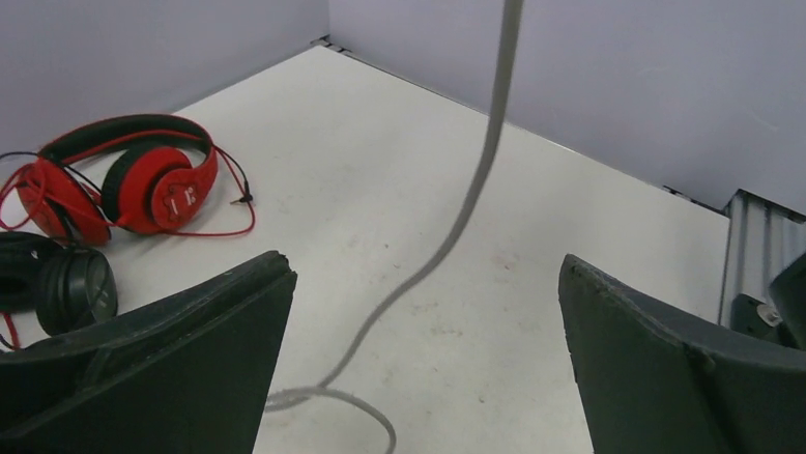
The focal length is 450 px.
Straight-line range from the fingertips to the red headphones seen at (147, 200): 365 mm.
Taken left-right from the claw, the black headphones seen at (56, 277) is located 280 mm to the left.
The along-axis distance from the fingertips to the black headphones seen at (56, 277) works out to 86 mm.
